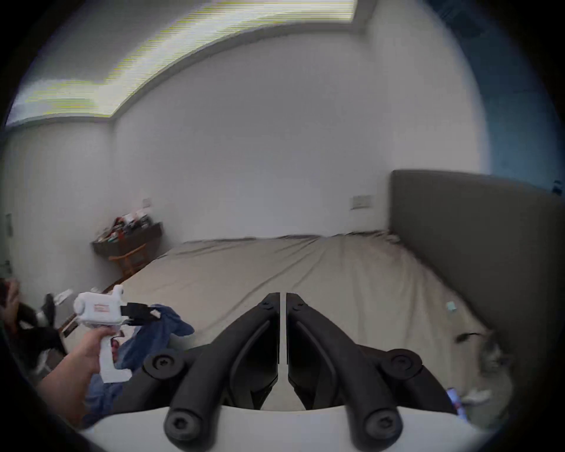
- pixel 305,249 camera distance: 115 cm
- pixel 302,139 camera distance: 115 cm
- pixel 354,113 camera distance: 102 cm
